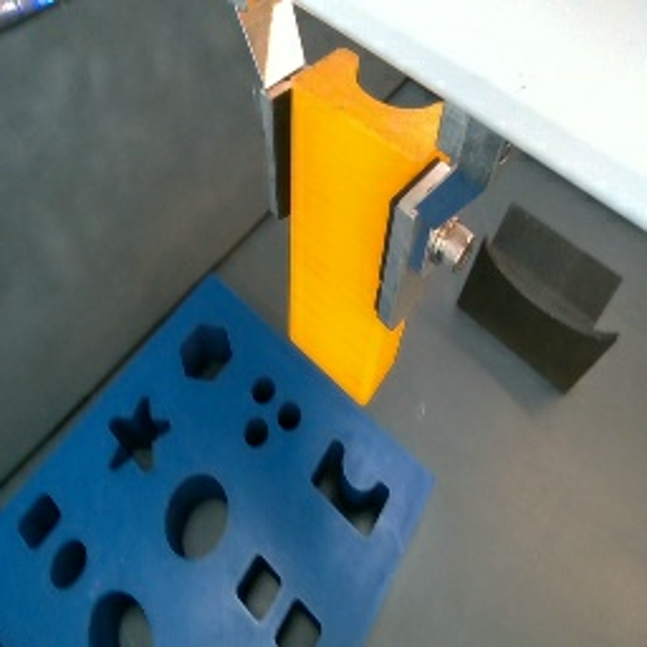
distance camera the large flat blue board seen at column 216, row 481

About 28.6 cm from the camera.

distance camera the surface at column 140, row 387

About 30.8 cm from the camera.

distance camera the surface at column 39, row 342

About 32.8 cm from the camera.

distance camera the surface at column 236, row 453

About 28.9 cm from the camera.

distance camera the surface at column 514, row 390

About 37.4 cm from the camera.

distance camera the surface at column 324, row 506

About 27.5 cm from the camera.

